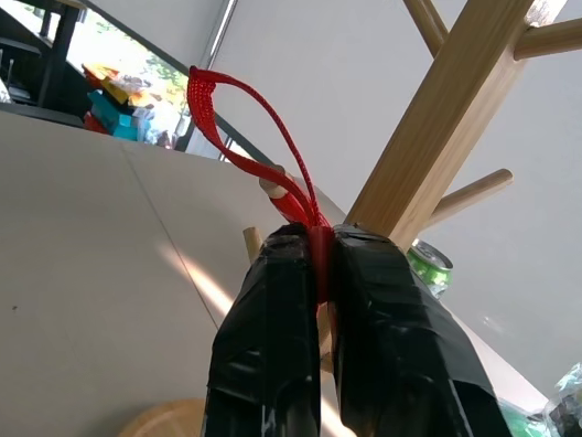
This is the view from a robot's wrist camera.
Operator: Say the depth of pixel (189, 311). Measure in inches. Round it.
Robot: 14
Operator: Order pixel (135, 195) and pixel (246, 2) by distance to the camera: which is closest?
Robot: pixel (135, 195)
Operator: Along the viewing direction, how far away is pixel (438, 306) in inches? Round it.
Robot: 3
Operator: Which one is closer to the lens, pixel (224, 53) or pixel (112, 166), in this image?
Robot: pixel (112, 166)
